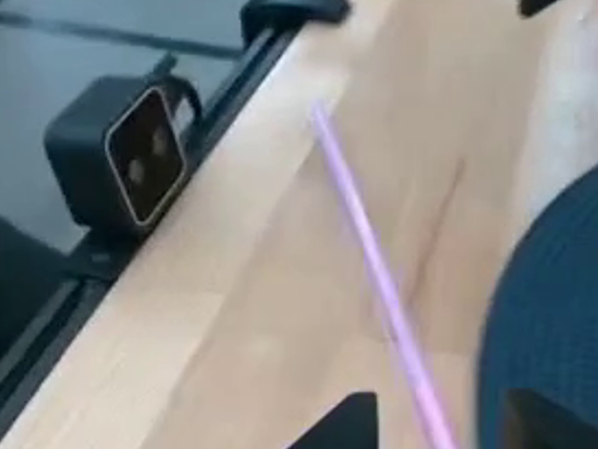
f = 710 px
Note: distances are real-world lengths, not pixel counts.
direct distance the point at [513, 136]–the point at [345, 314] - 14 cm
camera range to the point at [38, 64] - 215 cm
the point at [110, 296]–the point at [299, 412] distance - 9 cm
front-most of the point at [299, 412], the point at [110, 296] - the point at [299, 412]
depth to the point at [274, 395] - 23 cm
